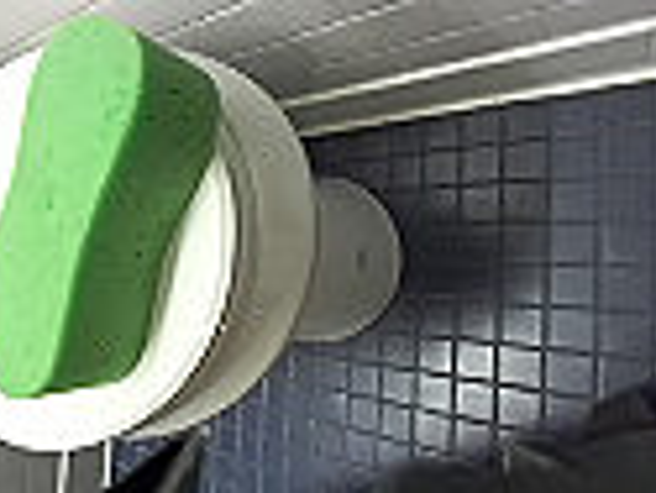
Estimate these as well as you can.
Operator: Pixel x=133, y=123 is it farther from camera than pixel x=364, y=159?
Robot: nope
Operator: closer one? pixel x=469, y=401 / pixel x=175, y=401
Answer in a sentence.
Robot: Pixel x=175, y=401 is closer.
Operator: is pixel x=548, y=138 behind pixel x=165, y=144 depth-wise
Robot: yep
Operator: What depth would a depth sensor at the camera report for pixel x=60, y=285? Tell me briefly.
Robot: Roughly 9.7 inches.
